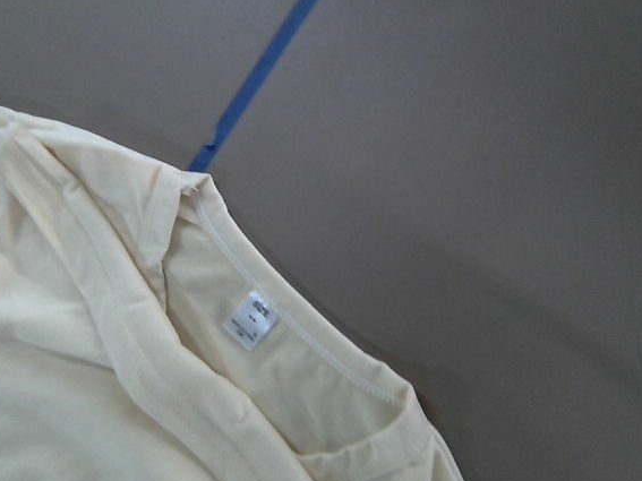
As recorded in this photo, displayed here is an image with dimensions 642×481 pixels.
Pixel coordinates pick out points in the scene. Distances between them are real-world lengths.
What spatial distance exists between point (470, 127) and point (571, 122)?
0.043 metres

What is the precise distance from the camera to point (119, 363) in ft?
0.916

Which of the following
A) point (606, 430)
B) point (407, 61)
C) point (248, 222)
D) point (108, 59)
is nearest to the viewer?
point (606, 430)

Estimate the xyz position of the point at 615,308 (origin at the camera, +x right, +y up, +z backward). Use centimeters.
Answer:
(12.7, -2.9, -22.8)

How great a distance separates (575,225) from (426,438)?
117mm

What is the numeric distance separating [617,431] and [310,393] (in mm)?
136

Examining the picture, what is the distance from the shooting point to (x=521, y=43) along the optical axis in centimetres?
24.4

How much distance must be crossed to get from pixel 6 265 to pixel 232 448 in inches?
7.23

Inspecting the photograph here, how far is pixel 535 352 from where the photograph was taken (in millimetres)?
236

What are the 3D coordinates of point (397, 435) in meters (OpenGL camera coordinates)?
(0.035, -0.090, -0.243)

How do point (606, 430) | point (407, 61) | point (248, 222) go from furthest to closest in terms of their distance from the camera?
point (248, 222) → point (407, 61) → point (606, 430)

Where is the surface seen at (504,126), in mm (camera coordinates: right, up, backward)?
(85, 53, -245)

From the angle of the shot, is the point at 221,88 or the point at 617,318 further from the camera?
the point at 221,88

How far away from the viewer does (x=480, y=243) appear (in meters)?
0.245

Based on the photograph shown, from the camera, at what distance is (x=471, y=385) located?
243 mm

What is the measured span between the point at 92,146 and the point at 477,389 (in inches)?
9.71

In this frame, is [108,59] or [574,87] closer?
[574,87]

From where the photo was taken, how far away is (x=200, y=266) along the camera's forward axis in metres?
0.284

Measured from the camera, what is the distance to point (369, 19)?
26.5cm

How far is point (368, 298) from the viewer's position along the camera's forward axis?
0.847ft

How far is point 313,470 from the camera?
25.4cm

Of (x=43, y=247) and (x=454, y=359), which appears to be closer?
(x=454, y=359)

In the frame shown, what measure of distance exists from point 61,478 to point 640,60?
355mm
